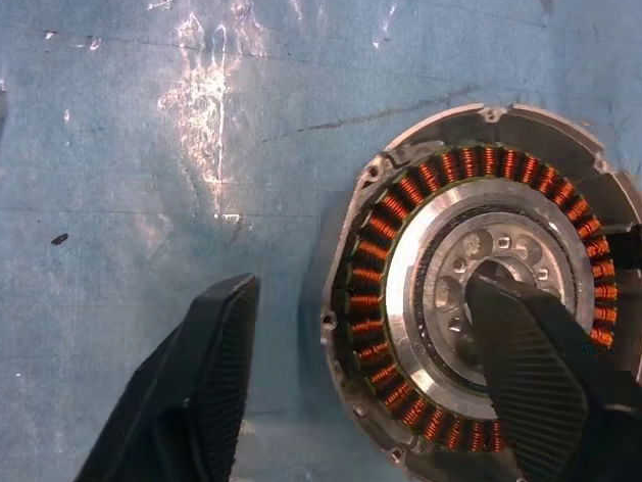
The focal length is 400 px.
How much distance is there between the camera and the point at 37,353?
9.9 cm

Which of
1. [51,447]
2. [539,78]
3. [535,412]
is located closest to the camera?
[535,412]

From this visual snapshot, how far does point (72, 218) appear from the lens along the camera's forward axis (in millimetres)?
102

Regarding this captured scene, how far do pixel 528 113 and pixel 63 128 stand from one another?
124 mm

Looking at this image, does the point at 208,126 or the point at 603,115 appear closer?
the point at 208,126

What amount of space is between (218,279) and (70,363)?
0.042 meters

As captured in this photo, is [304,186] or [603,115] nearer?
[304,186]

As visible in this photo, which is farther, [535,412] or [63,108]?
[63,108]

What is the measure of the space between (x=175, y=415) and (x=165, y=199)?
0.210 feet

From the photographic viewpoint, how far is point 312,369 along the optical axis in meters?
0.117

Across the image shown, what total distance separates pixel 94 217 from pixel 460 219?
96 millimetres

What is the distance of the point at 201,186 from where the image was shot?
0.363 feet

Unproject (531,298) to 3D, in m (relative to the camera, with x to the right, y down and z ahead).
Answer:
(0.042, 0.012, 0.081)

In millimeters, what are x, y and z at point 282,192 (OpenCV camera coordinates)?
(-11, -14, 116)

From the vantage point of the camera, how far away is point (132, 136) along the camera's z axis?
0.350 ft

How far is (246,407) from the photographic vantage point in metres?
0.111

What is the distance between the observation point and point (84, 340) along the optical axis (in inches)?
4.00

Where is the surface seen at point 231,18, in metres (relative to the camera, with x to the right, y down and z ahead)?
(-0.026, -0.064, 0.115)

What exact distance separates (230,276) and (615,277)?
11.2 centimetres

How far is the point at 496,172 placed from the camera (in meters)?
0.107

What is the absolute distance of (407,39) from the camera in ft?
0.423

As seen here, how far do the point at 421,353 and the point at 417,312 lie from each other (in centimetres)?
1.0

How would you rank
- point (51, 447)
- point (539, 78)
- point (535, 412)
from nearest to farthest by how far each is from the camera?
point (535, 412) < point (51, 447) < point (539, 78)
